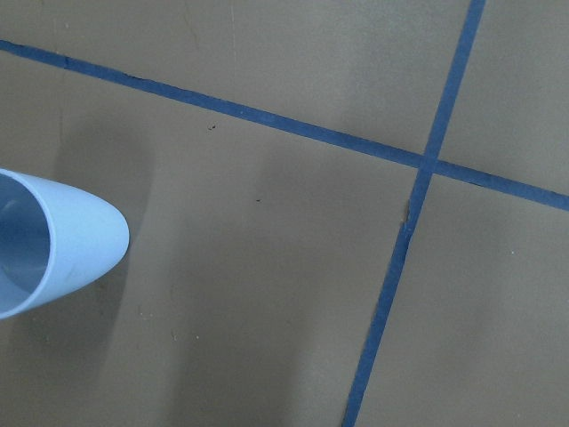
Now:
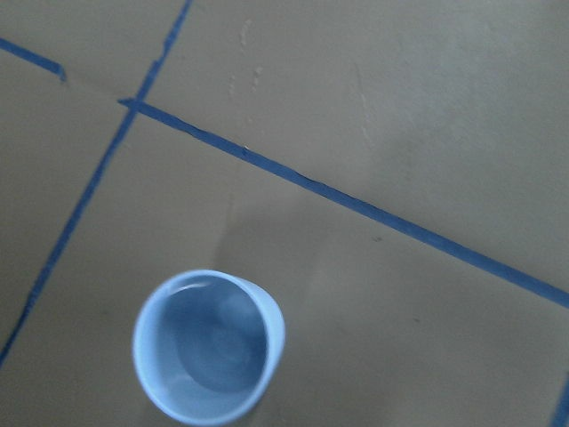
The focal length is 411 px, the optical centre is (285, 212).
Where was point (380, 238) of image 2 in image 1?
[213, 126]
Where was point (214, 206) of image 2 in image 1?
[45, 123]
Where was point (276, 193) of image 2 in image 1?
[105, 98]
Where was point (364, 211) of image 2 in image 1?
[194, 101]
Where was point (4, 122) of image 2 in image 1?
out of view
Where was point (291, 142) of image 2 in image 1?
[112, 42]
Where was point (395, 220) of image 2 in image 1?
[226, 105]
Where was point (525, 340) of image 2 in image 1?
[360, 200]
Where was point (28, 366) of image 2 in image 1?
out of view
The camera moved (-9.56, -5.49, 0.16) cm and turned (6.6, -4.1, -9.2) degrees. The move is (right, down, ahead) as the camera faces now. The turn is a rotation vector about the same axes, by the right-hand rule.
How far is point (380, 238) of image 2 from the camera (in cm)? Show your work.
Same point in image 1: (213, 126)
Lens distortion: small
Corrected for the turn = (213, 126) rotated by (-6.6, 4.1, 9.2) degrees = (254, 167)
Disparity in x = 254 - 380 = -126 px
Pixels from centre = 254 - 285 = -31 px
Depth = (focal length * move right - pixels from centre * move ahead) / disparity = (411 * (-9.56) - (-31) * 0.16) / (-126) = (-3929.16 - (-4.96)) / (-126) = -3924.2 / (-126) = 31.1 cm
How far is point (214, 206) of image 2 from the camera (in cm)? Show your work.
Same point in image 1: (45, 123)
Lens distortion: small
Corrected for the turn = (45, 123) rotated by (-6.6, 4.1, 9.2) degrees = (100, 141)
Disparity in x = 100 - 214 = -114 px
Pixels from centre = 100 - 285 = -185 px
Depth = (focal length * move right - pixels from centre * move ahead) / disparity = (411 * (-9.56) - (-185) * 0.16) / (-114) = (-3929.16 - (-29.6)) / (-114) = -3899.56 / (-114) = 34.2 cm
